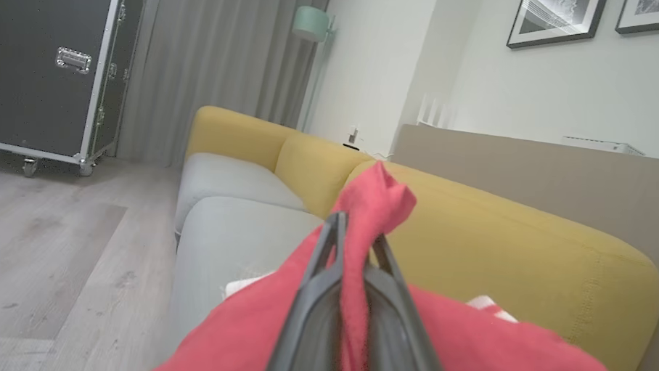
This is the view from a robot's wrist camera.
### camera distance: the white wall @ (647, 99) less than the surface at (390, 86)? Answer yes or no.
yes

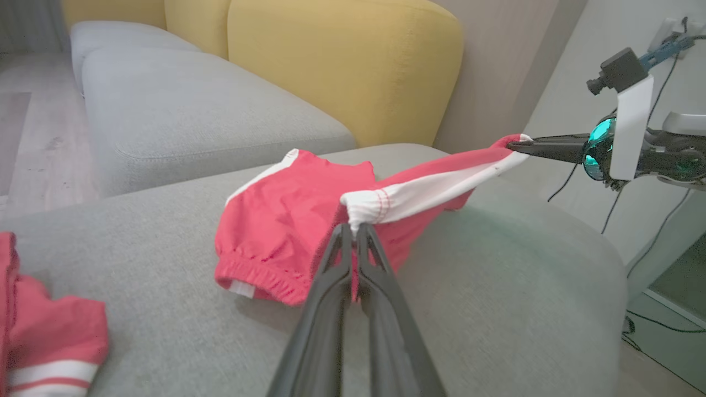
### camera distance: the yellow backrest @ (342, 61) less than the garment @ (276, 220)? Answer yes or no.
no

